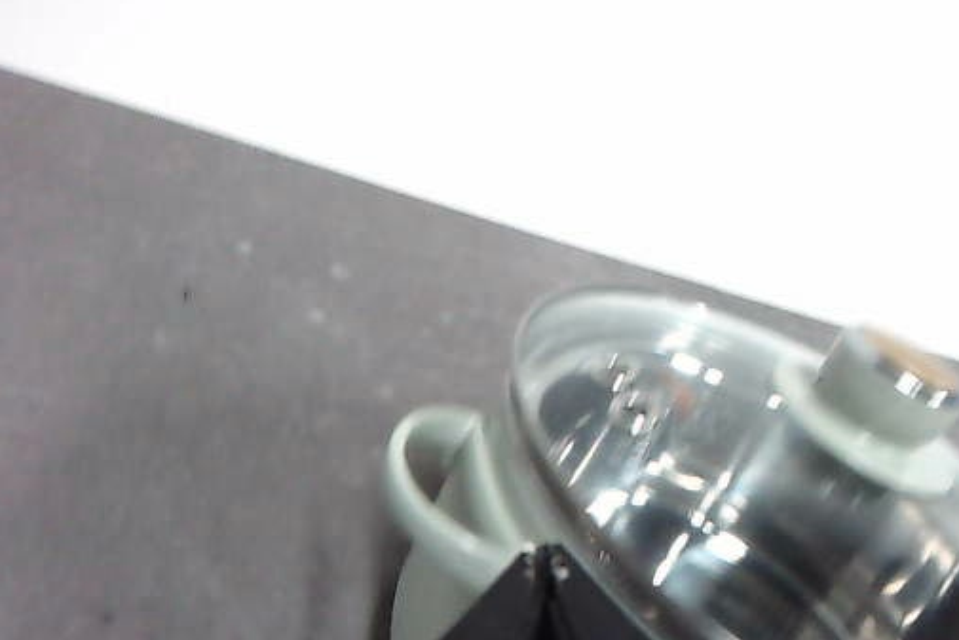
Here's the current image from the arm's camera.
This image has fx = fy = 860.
**Question:** Moving the pot @ <432, 601> horizontally to reach the knob: right or left?
**Answer:** right

**Question:** Going by the picture alone, is the knob up or down from the pot @ <432, 601>? One word.
**Answer:** up

**Question:** Would going 7 cm forward take the gripper's fingertips beyond the knob? Answer yes or no.
**Answer:** No.

